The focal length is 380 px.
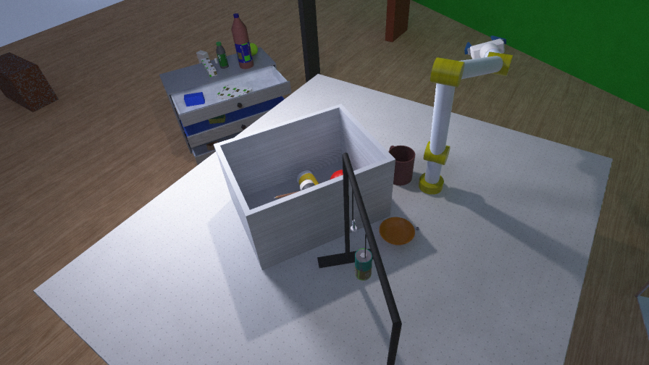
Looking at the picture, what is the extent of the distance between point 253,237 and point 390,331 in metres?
0.39

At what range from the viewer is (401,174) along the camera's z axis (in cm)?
118.7

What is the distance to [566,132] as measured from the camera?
2427mm

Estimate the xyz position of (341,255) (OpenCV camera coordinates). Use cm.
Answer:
(4.6, 19.5, 102.7)

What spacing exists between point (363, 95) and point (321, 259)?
0.84 meters

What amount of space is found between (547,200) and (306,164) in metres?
0.74

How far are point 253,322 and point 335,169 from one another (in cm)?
56.7

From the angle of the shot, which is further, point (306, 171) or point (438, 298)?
point (306, 171)

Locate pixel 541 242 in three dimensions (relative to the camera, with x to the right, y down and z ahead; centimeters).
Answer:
(58.6, 16.1, 103.6)

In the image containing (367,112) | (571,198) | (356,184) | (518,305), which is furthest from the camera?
(367,112)

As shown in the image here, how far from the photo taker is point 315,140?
120.5cm

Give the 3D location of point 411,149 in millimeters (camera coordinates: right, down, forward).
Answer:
(270, -103, 1196)

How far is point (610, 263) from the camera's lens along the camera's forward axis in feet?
5.71

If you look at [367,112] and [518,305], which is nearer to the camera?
[518,305]

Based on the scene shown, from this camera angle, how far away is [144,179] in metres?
2.33

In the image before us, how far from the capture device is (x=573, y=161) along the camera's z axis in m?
1.25

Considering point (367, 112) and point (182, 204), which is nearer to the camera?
point (182, 204)

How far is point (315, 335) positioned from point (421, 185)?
0.55 metres

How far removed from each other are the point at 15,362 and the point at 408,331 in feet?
5.43

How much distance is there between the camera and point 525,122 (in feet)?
8.29

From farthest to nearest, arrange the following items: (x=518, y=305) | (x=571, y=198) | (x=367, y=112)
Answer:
(x=367, y=112) → (x=571, y=198) → (x=518, y=305)

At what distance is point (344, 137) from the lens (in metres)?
1.21

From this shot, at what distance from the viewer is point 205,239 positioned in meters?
1.11
